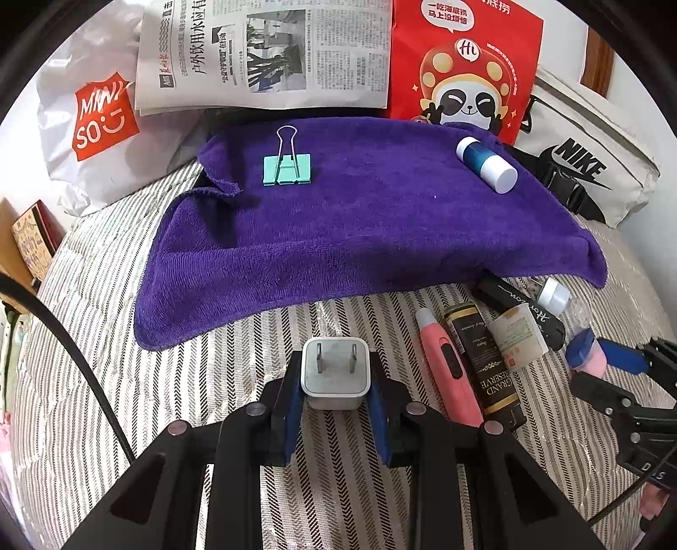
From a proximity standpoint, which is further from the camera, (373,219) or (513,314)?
(373,219)

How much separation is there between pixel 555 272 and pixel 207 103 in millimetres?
334

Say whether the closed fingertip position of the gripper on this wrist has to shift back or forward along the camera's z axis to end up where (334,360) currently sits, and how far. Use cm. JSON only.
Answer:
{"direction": "back", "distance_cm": 2.8}

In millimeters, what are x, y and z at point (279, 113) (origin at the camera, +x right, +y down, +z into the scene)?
(-59, -196, 229)

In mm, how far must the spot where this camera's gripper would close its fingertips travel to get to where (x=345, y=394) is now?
39

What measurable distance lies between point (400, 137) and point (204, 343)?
284mm

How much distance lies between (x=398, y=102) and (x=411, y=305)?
256mm

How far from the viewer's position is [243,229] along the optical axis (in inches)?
6.88

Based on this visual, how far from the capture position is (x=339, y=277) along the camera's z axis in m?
0.14

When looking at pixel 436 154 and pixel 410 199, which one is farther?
pixel 436 154

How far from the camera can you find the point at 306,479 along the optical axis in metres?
0.09

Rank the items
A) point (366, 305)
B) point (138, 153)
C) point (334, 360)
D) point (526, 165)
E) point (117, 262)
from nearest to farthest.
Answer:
point (334, 360)
point (366, 305)
point (117, 262)
point (138, 153)
point (526, 165)

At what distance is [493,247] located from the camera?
132mm

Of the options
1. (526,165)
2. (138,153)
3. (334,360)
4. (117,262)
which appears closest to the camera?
(334,360)

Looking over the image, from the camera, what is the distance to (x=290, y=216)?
183mm

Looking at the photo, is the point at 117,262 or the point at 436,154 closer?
the point at 117,262

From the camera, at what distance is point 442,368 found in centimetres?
11.2

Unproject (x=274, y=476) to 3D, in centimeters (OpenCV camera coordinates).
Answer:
(-2.6, 8.2, 9.4)

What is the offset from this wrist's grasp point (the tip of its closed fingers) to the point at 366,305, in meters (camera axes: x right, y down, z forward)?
(0.019, -0.028, 0.015)

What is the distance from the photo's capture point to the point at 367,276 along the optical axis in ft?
0.45

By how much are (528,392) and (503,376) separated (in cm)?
2.9

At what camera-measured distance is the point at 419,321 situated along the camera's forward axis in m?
0.13

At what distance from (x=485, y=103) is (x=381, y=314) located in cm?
33.1

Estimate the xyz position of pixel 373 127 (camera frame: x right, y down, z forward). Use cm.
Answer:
(4.5, -18.6, 24.7)

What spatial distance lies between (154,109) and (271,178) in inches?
4.88

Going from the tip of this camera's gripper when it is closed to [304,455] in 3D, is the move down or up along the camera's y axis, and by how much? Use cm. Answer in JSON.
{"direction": "down", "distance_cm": 3.8}

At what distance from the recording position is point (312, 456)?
10.0cm
